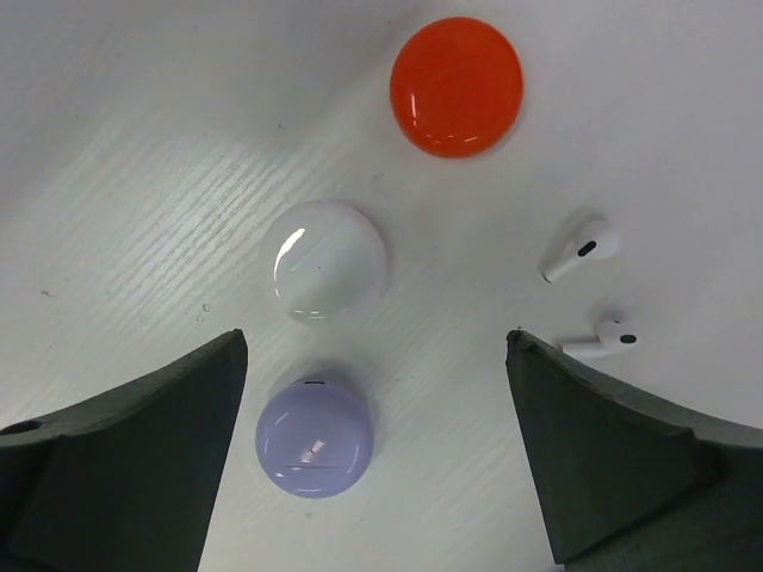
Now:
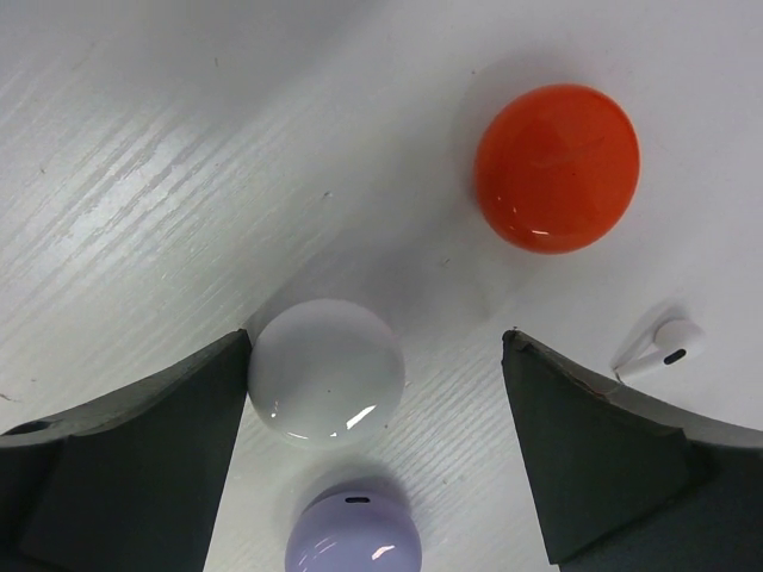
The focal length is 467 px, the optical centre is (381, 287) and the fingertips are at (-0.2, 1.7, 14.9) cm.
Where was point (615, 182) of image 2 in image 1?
[502, 87]
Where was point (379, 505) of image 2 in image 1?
[333, 389]
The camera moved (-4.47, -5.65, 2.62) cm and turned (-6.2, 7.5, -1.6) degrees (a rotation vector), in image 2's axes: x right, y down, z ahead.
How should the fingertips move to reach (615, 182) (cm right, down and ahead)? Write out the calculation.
Match in image 1: (502, 87)
Lens distortion: small
Without the rotation = (502, 87) rotated by (6.2, -7.5, 1.6) degrees = (450, 33)
Parallax in x = 450 - 615 = -165 px
Pixels from centre = 450 - 381 = 69 px
Depth = (focal length · move right - pixels from centre · move ahead) / parallax = (467 · (-4.47) - 69 · 2.62) / (-165) = (-2087.49 - 180.78) / (-165) = -2268.27 / (-165) = 13.7 cm
Right of the camera = (x - centre x) · depth / focal length = (615 - 381) · 13.7 / 467 = 6.9 cm
Down from the camera = (y - centre y) · depth / focal length = (182 - 287) · 13.7 / 467 = -3.1 cm
Offset = (right, down, depth) - fingertips = (6.9, -3.1, 13.7) - (-0.2, 1.7, 14.9) = (7.1, -4.8, -1.2) cm
Would closing now pinch that exact spot? no
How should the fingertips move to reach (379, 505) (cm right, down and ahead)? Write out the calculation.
Match in image 1: (333, 389)
Lens distortion: small
Without the rotation = (333, 389) rotated by (6.2, -7.5, 1.6) degrees = (269, 336)
Parallax in y = 336 - 505 = -169 px
Pixels from centre = 336 - 287 = 49 px
Depth = (focal length · move down - pixels from centre · move ahead) / parallax = (467 · (-5.65) - 49 · 2.62) / (-169) = (-2638.55 - 128.38) / (-169) = -2766.93 / (-169) = 16.4 cm
Right of the camera = (x - centre x) · depth / focal length = (379 - 381) · 16.4 / 467 = -0.1 cm
Down from the camera = (y - centre y) · depth / focal length = (505 - 287) · 16.4 / 467 = 7.7 cm
Offset = (right, down, depth) - fingertips = (-0.1, 7.7, 16.4) - (-0.2, 1.7, 14.9) = (0.1, 6.0, 1.5) cm
Would closing now pinch that exact spot? no
